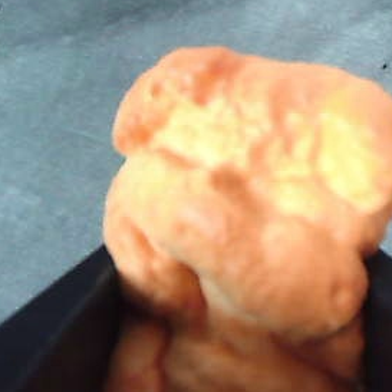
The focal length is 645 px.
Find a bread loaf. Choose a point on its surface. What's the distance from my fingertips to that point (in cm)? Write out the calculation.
Where the fingertips would meet: at (239, 255), depth ≈ 12.3 cm
Bread loaf: at (259, 190), depth ≈ 9.7 cm
Forward = object depth - fingertip depth = 9.7 - 12.3 = -2.6 cm
Right of the fingertips ≈ 0.3 cm
Down from the fingertips ≈ -1.6 cm
Total distance = √(forward² + right² + down²) = √((-2.6)² + 0.3² + (-1.6)²) = 3.1 cm
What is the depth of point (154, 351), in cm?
10.2
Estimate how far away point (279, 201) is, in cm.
9.7
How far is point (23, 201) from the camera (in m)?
0.314
